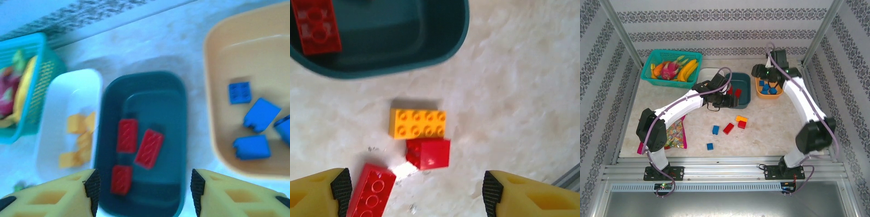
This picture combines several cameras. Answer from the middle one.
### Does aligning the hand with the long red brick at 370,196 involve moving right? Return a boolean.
False

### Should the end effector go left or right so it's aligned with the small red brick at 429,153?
Easy: right.

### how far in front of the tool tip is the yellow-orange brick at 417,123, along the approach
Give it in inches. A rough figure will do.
5 in in the pointing direction.

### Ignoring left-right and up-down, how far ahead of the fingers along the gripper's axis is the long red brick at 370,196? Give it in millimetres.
Close to 83 mm.

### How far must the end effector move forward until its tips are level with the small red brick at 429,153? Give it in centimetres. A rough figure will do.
12 cm.

